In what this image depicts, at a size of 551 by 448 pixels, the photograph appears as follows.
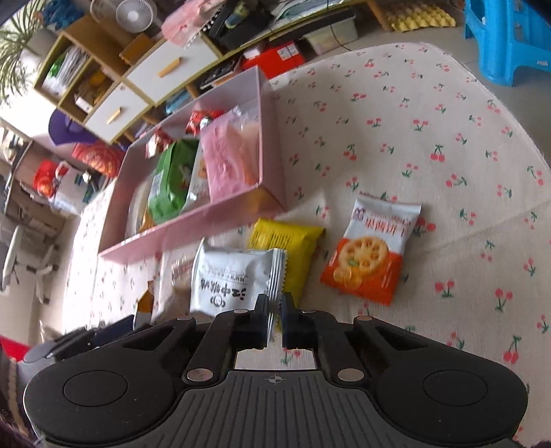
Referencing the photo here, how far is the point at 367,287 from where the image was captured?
151mm

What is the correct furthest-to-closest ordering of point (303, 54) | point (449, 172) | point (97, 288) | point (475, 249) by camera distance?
1. point (303, 54)
2. point (97, 288)
3. point (449, 172)
4. point (475, 249)

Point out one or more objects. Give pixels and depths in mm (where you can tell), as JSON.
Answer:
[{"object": "yellow packet", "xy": [289, 248]}, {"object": "orange cracker packet", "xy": [372, 255], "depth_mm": 155}, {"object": "white snack packet", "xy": [231, 279], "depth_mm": 154}]

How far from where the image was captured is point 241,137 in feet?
0.706

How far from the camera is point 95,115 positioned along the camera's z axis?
892 millimetres

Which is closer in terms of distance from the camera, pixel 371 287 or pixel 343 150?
pixel 371 287

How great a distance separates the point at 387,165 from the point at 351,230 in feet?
0.214

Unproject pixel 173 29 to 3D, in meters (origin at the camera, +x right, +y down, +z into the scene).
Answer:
(-0.368, -0.748, 0.638)

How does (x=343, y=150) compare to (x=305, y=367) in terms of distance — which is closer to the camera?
(x=305, y=367)

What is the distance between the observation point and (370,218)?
0.544ft

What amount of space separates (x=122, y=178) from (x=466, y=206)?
415 millimetres

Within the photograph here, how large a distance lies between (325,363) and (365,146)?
0.187 m

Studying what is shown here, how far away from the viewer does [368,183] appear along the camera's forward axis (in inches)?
7.35

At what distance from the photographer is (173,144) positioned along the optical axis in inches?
10.39

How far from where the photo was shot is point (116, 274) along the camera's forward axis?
1.023ft

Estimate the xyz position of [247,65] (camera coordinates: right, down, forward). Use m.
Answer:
(-0.109, -0.661, 0.824)

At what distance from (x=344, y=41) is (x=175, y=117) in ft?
2.729

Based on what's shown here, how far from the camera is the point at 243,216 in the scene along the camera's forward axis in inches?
8.42
